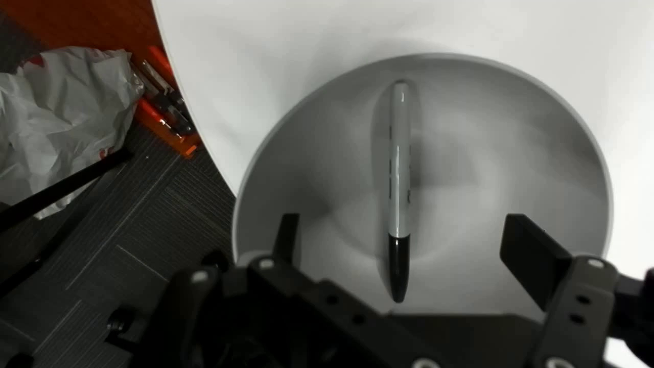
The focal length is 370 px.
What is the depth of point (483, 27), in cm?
19.9
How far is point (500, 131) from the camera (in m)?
0.201
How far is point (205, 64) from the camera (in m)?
0.200
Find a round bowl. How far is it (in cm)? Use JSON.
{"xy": [507, 159], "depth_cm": 21.1}
